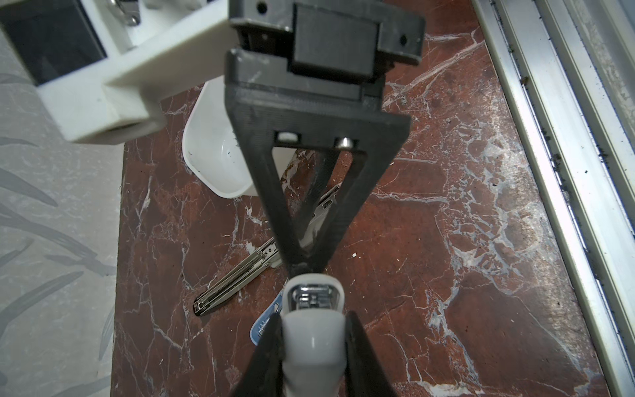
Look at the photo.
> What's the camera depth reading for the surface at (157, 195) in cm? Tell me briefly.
45.0 centimeters from the camera.
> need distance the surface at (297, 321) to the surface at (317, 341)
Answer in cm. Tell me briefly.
They're about 0.9 centimeters apart.
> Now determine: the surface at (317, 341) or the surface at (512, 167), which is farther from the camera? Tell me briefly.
The more distant is the surface at (512, 167).
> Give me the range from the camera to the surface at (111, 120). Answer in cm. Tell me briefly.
About 8.6 centimeters from the camera.
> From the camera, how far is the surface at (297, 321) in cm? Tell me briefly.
8.1 centimeters or so.
